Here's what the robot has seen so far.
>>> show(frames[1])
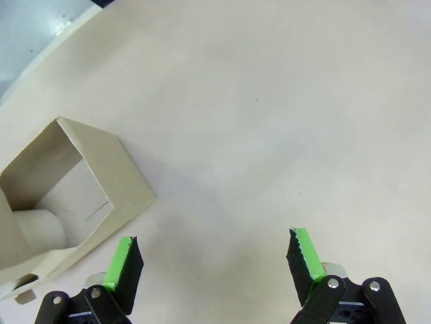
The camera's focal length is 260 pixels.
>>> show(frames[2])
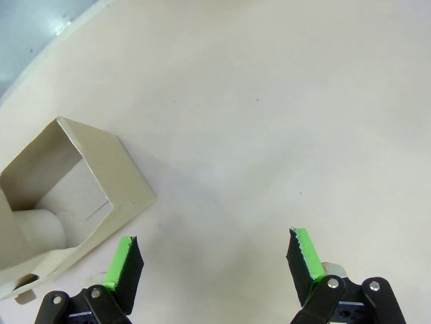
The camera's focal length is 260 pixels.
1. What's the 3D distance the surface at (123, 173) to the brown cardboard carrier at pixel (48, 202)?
13.4 centimetres.
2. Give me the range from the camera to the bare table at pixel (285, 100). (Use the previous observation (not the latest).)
24.1 centimetres.
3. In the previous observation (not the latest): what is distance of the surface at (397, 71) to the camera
22.8 centimetres.
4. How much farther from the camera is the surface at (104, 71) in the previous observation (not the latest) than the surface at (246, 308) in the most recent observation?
4.6 centimetres.
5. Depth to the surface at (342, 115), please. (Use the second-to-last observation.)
23.3 centimetres.
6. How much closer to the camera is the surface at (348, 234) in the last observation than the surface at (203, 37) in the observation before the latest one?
3.9 centimetres.
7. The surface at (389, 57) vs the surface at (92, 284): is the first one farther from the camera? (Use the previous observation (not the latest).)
Yes.
